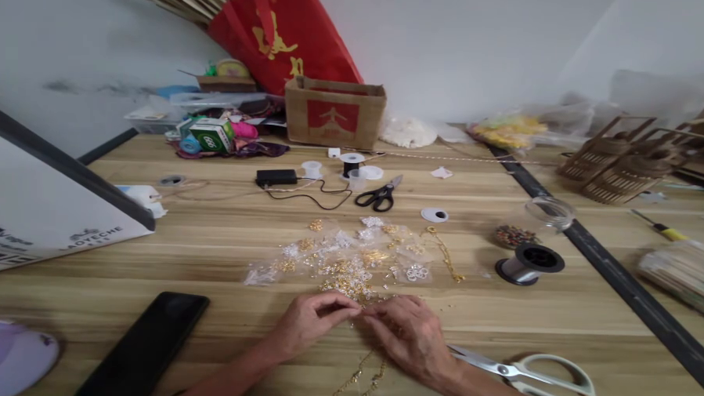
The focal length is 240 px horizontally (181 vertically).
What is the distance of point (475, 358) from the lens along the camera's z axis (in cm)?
26.8

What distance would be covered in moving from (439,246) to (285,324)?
0.32 m

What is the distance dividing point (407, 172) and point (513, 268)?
15.61 inches

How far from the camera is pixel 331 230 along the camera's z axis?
0.47 metres

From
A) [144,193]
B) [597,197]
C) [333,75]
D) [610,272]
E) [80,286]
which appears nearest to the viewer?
[80,286]

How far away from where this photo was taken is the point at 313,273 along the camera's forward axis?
1.235 ft

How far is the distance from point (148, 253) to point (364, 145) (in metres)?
0.64

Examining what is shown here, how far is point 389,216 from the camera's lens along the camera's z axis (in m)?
0.52

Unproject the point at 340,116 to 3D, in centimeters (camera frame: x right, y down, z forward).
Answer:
(-3.2, -27.7, 70.6)

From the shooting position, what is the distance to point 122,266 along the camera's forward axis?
1.248ft

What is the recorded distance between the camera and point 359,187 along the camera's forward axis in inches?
23.97

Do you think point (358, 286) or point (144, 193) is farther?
point (144, 193)

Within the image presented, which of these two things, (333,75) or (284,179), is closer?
(284,179)

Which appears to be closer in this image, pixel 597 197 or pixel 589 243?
pixel 589 243

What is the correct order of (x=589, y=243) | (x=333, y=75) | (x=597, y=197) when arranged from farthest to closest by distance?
(x=333, y=75) > (x=597, y=197) > (x=589, y=243)

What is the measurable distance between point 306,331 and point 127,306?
29.1 cm

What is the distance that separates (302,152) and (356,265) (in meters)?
0.51

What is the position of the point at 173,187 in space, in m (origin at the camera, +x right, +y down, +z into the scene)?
(-0.428, -0.032, 0.588)

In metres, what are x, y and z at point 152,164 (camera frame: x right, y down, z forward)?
(-0.535, -0.116, 0.675)

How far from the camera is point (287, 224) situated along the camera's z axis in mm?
481

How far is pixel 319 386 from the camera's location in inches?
9.21

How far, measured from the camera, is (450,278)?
0.38 meters

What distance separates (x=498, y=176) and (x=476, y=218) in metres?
0.24
